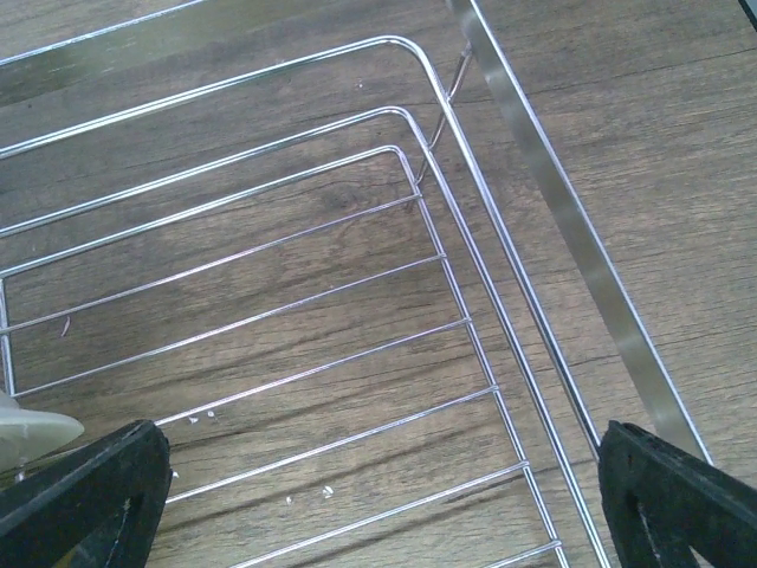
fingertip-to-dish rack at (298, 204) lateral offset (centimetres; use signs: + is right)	-4.4
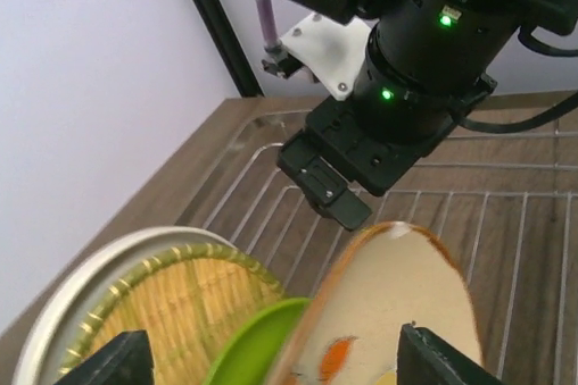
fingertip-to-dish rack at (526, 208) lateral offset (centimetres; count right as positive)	+22.3
